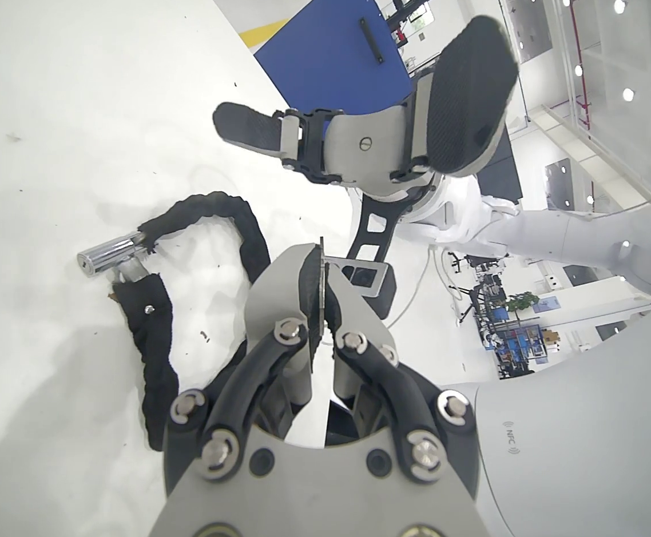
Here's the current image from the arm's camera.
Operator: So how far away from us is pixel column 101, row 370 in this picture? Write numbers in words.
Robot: eighteen centimetres
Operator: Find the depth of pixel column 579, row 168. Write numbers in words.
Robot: five hundred ten centimetres
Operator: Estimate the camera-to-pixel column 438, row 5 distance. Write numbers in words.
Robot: four hundred fifty-nine centimetres
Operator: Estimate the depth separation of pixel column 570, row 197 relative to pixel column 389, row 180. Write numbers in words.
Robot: five hundred twenty-five centimetres
